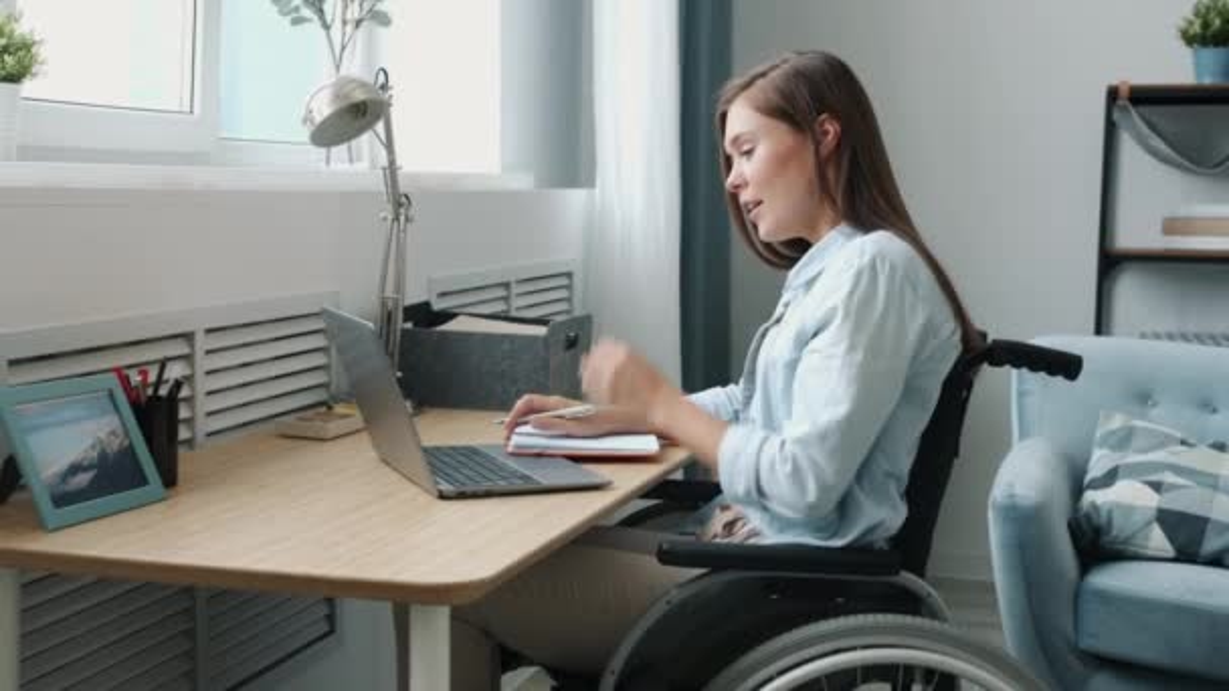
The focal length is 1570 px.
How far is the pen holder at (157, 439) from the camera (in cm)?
175.8
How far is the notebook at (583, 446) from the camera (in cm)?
198.6
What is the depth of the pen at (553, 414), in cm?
205.7
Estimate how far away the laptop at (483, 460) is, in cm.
183.3
